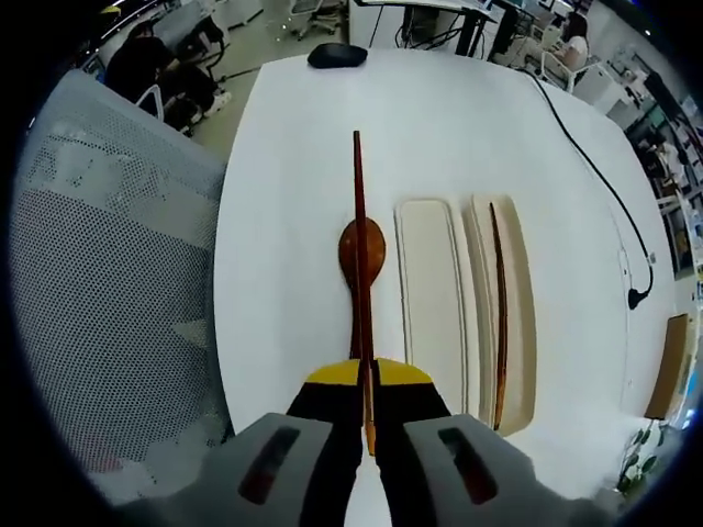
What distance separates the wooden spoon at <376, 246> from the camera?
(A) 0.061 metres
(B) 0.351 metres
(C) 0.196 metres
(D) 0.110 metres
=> (C) 0.196 metres
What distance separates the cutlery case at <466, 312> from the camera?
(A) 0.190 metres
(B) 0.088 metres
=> (A) 0.190 metres
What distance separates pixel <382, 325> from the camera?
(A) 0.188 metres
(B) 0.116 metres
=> (A) 0.188 metres
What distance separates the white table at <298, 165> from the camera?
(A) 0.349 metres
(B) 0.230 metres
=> (B) 0.230 metres
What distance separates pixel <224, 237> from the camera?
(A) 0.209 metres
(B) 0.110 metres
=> (A) 0.209 metres
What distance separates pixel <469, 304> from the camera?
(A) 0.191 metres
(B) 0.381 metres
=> (A) 0.191 metres
